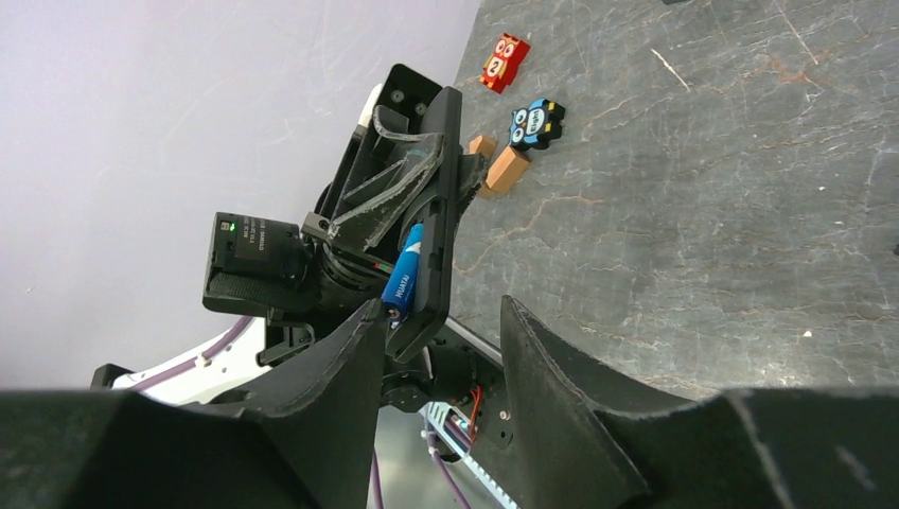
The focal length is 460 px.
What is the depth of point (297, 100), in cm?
64.9
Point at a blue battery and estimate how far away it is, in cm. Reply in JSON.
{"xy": [398, 296], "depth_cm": 15.7}
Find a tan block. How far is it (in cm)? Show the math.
Position in the image: (510, 164)
Edge pixels: (492, 189), (519, 153)
Apparent size = √((519 - 492)² + (189 - 153)²) = 45 px
True size ≈ 5.3 cm
Depth = focal length · true size / apparent size = 460 · 5.3 / 45 = 54.2 cm
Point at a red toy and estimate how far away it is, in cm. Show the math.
Position in the image: (510, 50)
Edge pixels: (491, 88), (516, 37)
Apparent size = √((516 - 491)² + (88 - 37)²) = 57 px
True size ≈ 6.9 cm
Depth = focal length · true size / apparent size = 460 · 6.9 / 57 = 55.7 cm
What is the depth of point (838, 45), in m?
0.311
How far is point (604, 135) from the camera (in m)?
0.454
